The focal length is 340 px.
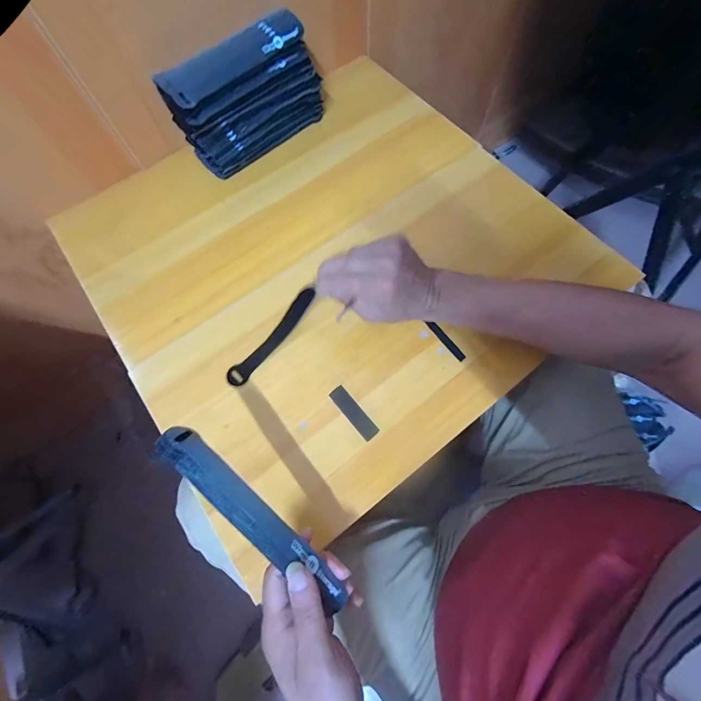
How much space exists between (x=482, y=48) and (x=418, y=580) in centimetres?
120.4

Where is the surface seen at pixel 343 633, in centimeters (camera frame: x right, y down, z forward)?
(-0.8, 29.6, 35.9)

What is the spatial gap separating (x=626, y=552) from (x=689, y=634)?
0.062 m

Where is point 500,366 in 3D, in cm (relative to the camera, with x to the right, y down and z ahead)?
(18.0, 1.9, 41.1)

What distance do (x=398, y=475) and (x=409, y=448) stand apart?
31 millimetres

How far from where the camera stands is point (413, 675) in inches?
14.18

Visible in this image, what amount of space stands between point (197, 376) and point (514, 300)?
0.368 metres

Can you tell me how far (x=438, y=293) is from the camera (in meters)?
0.362

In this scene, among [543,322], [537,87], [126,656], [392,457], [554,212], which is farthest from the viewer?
[537,87]

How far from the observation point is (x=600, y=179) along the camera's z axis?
1153mm

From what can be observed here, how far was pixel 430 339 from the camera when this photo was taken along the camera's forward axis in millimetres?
425

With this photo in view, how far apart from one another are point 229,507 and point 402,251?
272 millimetres

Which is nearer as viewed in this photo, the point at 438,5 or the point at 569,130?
the point at 438,5

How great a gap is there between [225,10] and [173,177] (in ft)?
0.767

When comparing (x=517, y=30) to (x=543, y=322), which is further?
(x=517, y=30)

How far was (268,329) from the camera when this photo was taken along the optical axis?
435 mm

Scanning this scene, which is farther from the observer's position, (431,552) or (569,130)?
(569,130)

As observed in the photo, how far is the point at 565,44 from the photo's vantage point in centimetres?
80.5

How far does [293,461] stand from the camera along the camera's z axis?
382 millimetres

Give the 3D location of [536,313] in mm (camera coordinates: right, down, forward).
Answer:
(187, -37, 347)

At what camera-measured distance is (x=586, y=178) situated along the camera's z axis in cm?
118.2

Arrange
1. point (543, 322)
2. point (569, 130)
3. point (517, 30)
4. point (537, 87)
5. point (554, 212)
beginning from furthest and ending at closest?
point (569, 130) > point (537, 87) > point (517, 30) > point (554, 212) > point (543, 322)

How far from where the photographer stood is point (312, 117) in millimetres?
536
